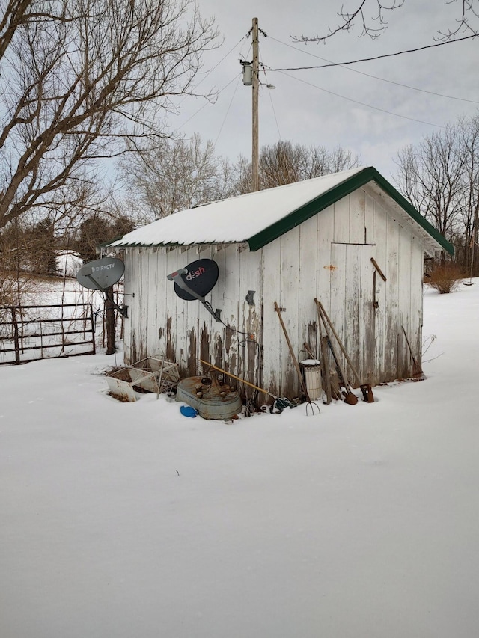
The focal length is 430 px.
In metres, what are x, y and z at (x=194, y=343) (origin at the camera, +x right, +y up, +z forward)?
(-0.70, -0.39, 6.83)

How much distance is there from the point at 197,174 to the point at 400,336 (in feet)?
67.4

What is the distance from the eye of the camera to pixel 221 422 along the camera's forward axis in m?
5.51

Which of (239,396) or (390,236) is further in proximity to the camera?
(390,236)

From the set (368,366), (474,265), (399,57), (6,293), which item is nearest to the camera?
(399,57)

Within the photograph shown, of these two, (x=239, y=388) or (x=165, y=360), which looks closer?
(x=239, y=388)

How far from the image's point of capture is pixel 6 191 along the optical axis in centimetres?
1114

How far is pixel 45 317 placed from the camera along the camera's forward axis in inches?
579

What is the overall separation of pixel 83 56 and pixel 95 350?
7.21 metres

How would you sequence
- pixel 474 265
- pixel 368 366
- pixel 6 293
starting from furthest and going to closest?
pixel 474 265 > pixel 6 293 > pixel 368 366

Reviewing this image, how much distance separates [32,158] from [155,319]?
6.52 metres

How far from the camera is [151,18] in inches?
425

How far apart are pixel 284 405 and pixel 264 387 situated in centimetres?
36

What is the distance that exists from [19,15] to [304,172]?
22.2 m

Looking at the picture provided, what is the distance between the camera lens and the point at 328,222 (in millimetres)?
6344

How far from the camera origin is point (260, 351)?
5.79 m

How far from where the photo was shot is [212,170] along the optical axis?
26.0m

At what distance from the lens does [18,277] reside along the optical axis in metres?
11.3

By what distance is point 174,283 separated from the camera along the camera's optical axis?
7.00m

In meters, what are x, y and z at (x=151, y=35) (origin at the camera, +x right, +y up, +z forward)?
(-2.23, 7.18, 10.95)

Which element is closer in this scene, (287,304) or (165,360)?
(287,304)

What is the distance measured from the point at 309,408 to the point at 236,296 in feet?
5.98

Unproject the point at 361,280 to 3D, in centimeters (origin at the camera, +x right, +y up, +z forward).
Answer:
(192, 60, 682)
